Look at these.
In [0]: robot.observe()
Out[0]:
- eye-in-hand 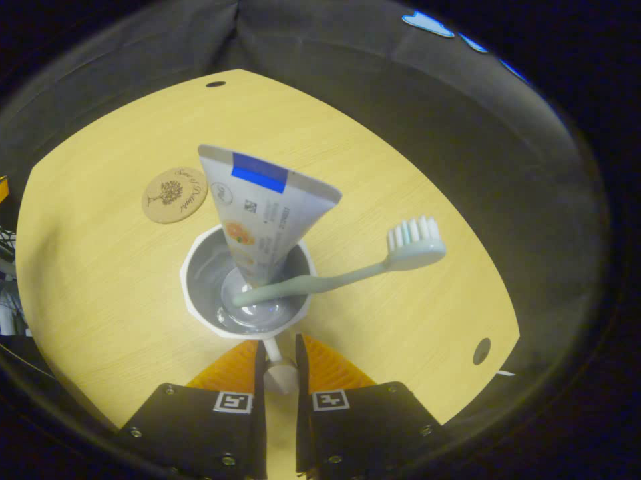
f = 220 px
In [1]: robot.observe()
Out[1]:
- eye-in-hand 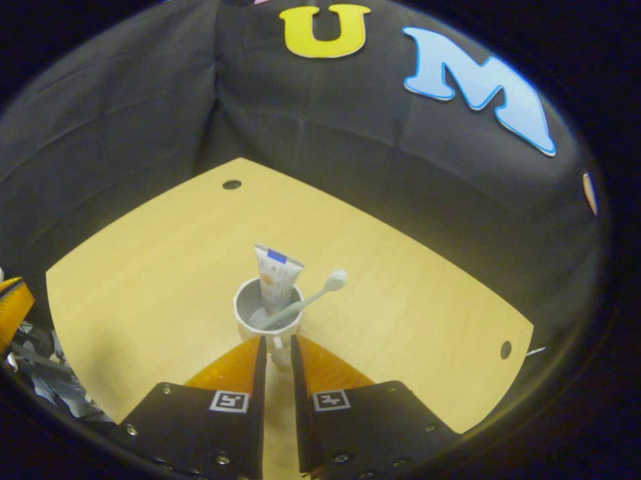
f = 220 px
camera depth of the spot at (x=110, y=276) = 23.9 cm
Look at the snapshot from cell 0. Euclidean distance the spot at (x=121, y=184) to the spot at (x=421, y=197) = 42.8 cm
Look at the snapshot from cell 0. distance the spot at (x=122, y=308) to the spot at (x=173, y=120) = 37.2 cm
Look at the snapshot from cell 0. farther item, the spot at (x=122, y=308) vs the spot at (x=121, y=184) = the spot at (x=121, y=184)
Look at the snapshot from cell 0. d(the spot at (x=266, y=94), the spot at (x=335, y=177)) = 31.0 cm
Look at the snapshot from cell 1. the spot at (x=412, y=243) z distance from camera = 45.7 cm
